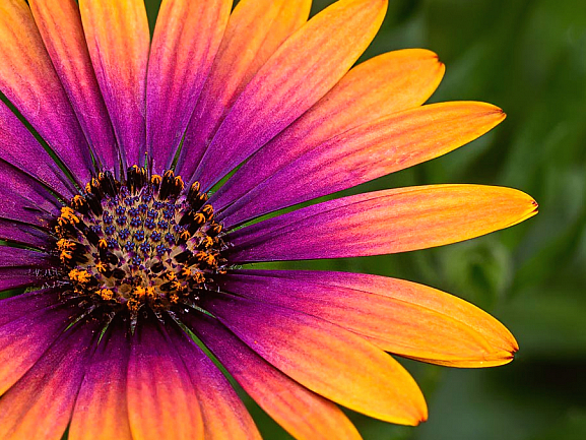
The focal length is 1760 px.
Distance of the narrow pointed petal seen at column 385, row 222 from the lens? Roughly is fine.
14 cm
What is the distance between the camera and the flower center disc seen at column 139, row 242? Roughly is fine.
16 cm
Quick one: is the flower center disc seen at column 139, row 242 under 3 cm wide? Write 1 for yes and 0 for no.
1
